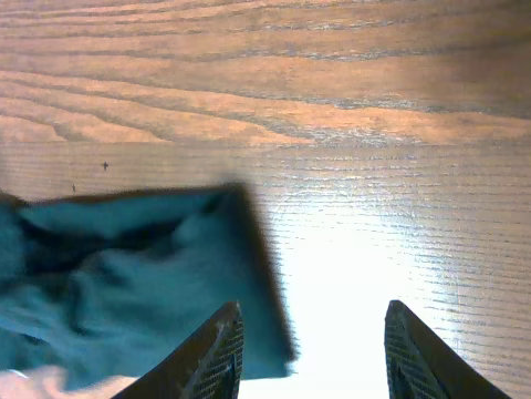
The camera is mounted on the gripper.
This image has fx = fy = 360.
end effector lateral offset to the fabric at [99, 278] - 16 centimeters to the left.
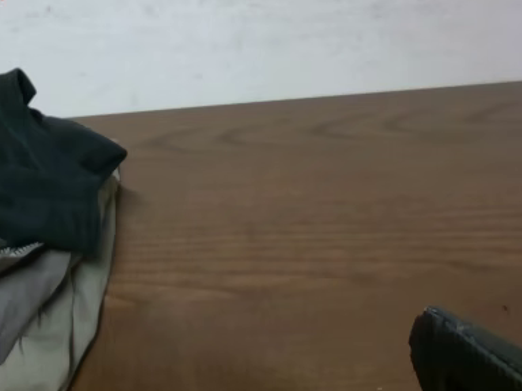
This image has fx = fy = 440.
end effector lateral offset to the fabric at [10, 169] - 13 centimeters to the left.
